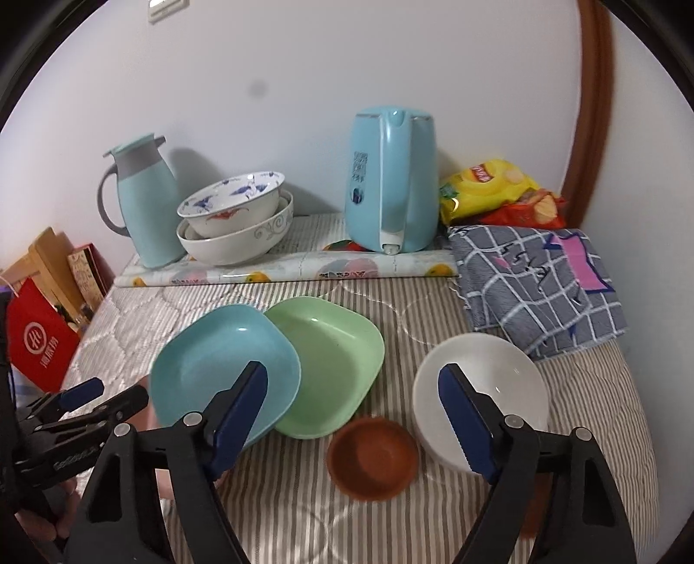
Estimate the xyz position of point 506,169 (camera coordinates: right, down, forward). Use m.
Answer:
(0.257, -0.210, 0.353)

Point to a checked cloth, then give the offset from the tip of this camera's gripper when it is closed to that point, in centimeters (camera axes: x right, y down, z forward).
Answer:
[538,286], offset (23.8, -4.8, 15.2)

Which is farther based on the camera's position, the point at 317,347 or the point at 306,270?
the point at 306,270

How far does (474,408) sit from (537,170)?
1.892ft

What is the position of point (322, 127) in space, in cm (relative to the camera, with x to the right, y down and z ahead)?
(-5.1, -28.6, 38.8)

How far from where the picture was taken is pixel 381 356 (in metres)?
0.24

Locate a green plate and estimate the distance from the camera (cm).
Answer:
(330, 360), 27.5 cm

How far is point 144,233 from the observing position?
35.3 centimetres

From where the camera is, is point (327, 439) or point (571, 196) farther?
point (571, 196)

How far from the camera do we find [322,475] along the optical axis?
0.19m

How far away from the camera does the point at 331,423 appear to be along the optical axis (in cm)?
22.1

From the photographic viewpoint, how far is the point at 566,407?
207 millimetres

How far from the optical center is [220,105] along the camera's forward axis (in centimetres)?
34.0

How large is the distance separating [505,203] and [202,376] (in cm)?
47.3

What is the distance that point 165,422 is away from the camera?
0.556 ft

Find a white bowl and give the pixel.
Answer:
[482,386]

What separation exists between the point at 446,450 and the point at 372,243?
0.29m

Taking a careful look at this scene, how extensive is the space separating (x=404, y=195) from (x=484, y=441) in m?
0.25

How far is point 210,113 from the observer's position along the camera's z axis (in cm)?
34.7

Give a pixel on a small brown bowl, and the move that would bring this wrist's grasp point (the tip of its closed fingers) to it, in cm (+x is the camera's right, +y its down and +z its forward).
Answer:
[373,456], offset (1.7, 10.1, 7.0)

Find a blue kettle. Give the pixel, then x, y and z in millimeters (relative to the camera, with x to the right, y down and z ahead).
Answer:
[391,182], at (41, -118, 259)

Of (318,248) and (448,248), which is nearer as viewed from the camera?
(448,248)
